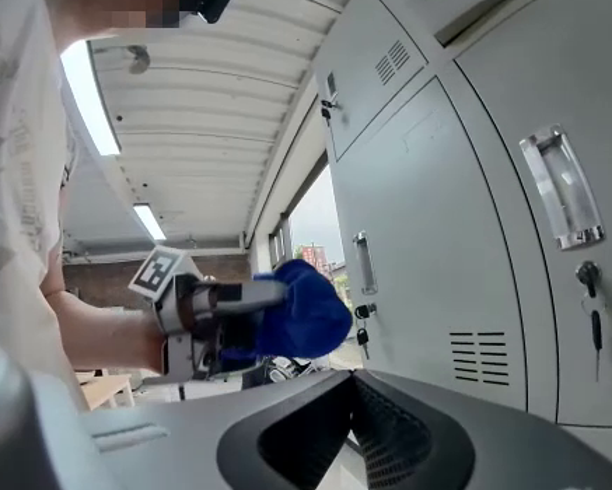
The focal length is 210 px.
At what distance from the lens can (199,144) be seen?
222.6cm

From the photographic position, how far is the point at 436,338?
0.21m

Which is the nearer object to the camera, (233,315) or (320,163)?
(233,315)

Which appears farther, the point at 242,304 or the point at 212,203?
the point at 212,203

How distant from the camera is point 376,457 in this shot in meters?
0.07

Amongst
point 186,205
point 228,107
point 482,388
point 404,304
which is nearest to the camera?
point 482,388

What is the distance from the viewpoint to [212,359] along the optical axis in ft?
0.67

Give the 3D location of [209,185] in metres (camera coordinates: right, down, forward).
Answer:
(-1.385, -0.850, 2.982)

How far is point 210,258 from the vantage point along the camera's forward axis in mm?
4635

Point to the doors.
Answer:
(462,262)

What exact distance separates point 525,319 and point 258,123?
245.6cm

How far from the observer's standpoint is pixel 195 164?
2515mm

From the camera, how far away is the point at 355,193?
385mm

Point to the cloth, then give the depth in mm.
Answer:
[300,310], 206 mm

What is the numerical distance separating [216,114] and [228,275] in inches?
137.39

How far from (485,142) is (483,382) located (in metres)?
0.26

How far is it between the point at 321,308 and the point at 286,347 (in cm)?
5.7

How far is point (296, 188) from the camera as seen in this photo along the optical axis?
2857 mm

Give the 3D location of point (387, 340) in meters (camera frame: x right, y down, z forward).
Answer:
(0.126, 0.153, 0.297)
